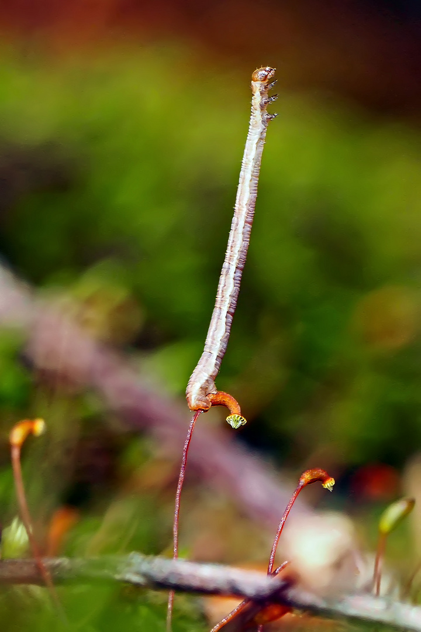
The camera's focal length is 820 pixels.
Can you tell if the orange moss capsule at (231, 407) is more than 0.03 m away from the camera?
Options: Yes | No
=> Yes
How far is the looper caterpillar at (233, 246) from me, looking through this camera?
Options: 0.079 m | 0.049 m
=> 0.049 m
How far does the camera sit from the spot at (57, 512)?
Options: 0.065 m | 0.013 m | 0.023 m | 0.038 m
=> 0.065 m
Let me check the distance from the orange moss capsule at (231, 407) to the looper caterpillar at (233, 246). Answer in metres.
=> 0.010 m
